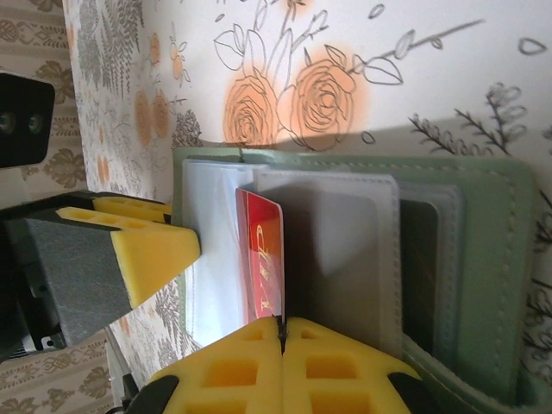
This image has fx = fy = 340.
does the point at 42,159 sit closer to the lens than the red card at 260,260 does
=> no
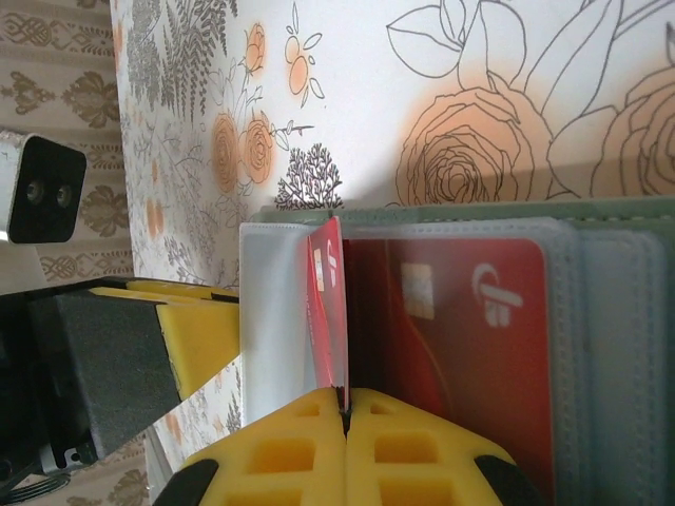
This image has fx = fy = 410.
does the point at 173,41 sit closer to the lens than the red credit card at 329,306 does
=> no
